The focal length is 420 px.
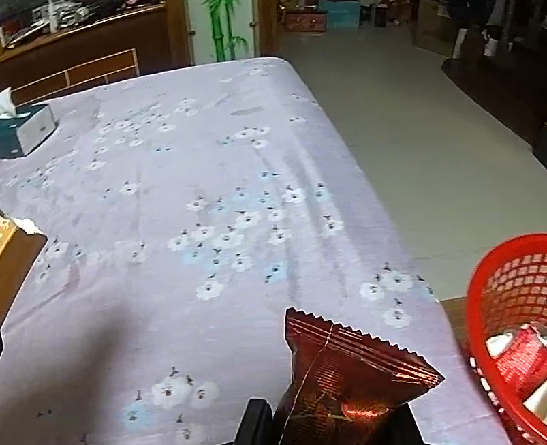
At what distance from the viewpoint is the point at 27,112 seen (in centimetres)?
56.9

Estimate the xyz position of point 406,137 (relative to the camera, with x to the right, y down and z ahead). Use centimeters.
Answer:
(67.0, -45.6, 206.8)

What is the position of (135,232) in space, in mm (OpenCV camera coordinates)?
(-132, 6, 386)

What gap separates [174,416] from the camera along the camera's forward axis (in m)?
0.24

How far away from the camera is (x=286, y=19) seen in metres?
3.88

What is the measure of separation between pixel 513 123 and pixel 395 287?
2392mm

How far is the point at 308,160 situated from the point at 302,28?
391.6 centimetres

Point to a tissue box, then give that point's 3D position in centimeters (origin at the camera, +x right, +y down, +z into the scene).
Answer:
(16, 130), at (-38.6, -15.5, 53.6)

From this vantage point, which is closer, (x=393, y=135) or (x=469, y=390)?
(x=469, y=390)

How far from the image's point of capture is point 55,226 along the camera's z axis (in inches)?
16.22

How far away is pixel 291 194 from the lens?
0.41 meters

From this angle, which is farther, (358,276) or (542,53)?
(542,53)

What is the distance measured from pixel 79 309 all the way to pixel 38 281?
72mm

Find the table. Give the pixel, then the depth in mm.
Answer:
[197,188], 433 mm

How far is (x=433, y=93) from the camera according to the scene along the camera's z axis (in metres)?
2.58

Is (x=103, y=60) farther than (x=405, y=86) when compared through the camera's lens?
No

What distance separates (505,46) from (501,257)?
10.467 feet

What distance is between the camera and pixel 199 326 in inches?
11.48

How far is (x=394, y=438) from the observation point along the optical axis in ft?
0.30
